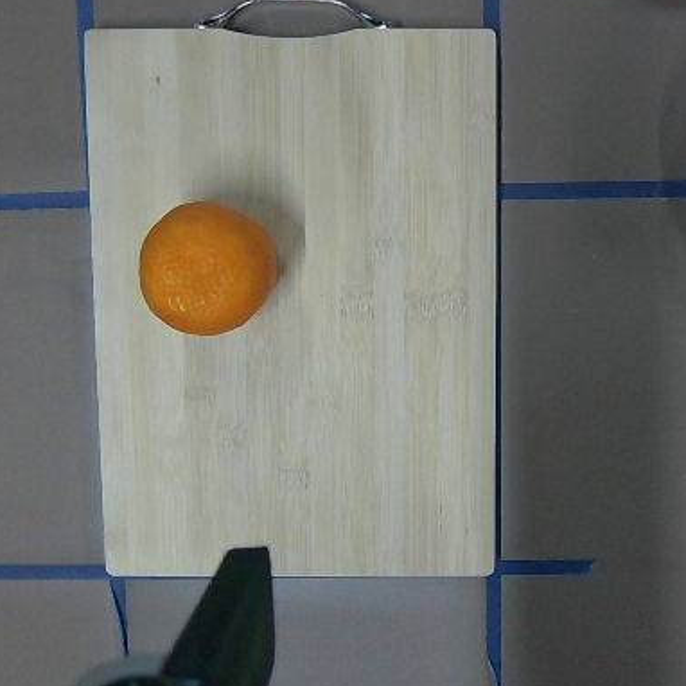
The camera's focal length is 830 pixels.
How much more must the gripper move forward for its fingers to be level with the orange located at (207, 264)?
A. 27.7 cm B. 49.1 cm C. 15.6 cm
A
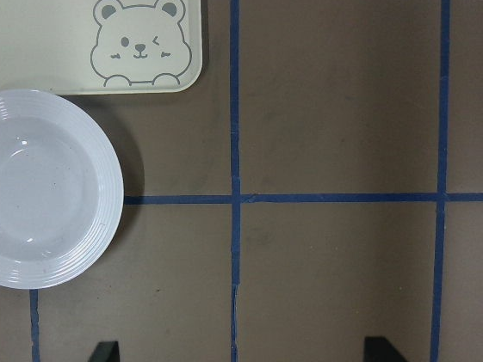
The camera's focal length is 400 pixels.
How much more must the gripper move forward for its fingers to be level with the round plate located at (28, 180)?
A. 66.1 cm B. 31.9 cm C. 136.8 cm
B
